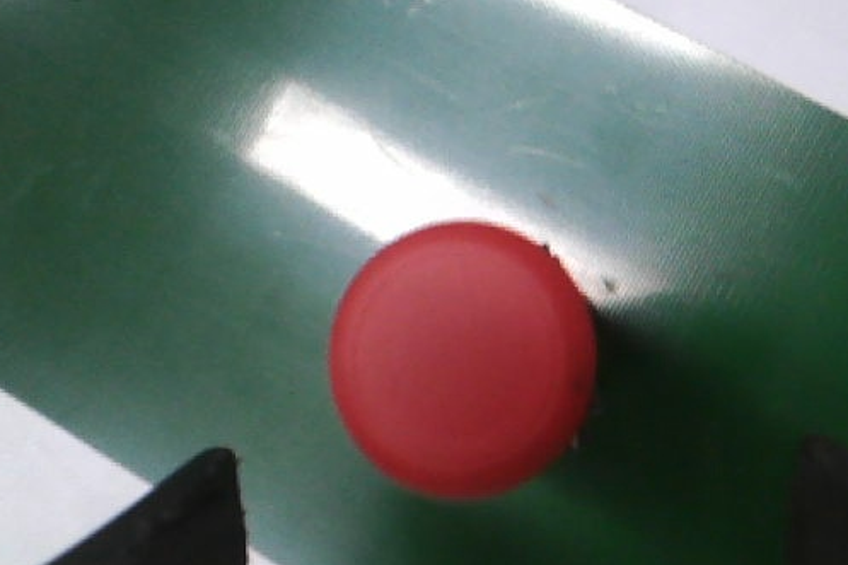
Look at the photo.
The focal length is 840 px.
Ignore everything else; how wide is the red button at (463,342)? about 0.038 meters
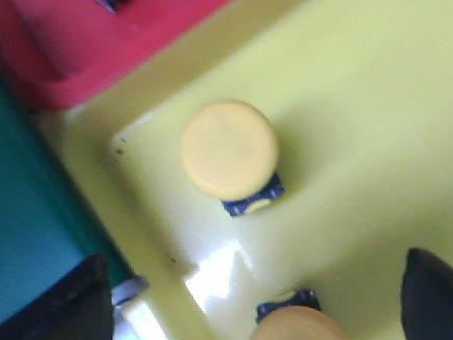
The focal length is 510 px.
Ignore everything else; how wide is the yellow button at (229,146)? about 0.038 meters
